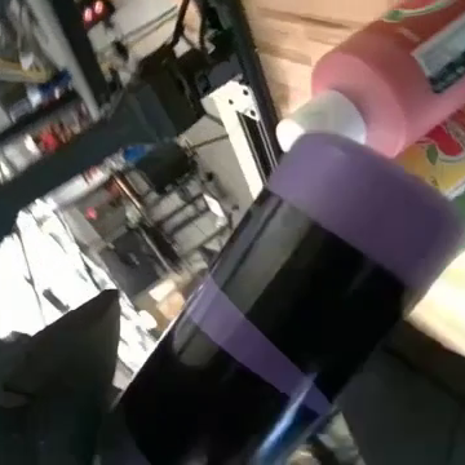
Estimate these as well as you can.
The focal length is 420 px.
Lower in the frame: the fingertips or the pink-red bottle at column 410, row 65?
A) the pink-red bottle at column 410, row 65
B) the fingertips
B
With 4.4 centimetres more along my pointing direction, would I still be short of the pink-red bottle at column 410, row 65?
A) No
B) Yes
B
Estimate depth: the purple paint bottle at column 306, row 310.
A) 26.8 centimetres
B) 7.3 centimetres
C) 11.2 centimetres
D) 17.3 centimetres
B
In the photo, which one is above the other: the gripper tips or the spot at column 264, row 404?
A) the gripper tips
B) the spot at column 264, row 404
A
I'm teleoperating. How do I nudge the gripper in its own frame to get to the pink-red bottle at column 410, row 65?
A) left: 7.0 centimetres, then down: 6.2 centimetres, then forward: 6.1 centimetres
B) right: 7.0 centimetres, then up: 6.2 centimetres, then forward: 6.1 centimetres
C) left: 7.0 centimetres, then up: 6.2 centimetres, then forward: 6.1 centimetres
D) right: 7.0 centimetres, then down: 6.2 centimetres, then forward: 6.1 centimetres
B
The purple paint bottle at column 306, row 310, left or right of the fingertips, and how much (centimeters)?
right: 1.2 centimetres
